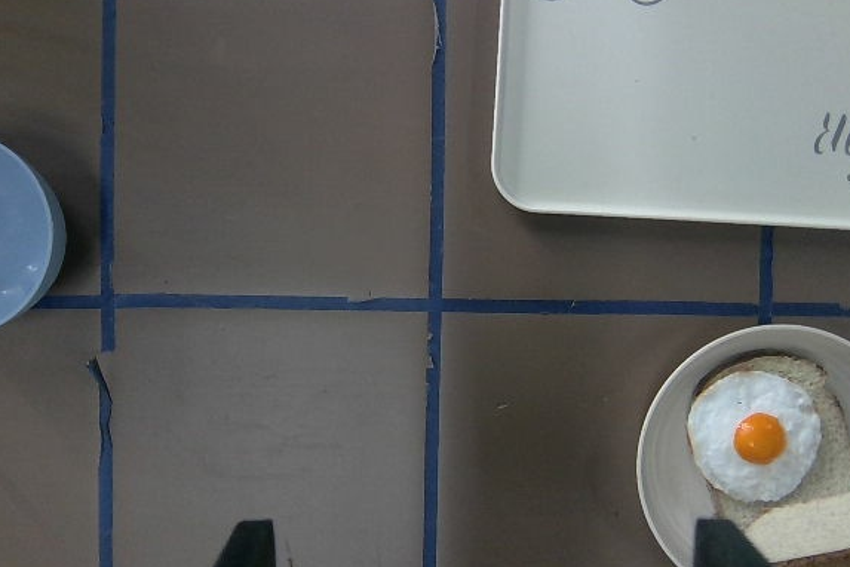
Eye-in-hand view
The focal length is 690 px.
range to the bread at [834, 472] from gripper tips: 432 mm
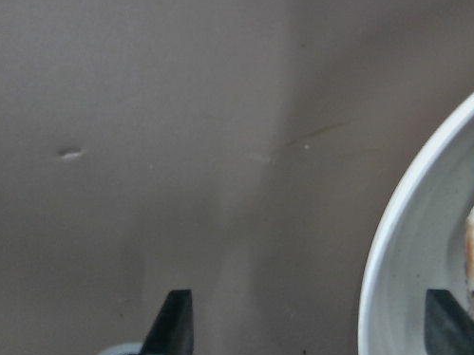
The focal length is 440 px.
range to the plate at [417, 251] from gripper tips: 48 mm
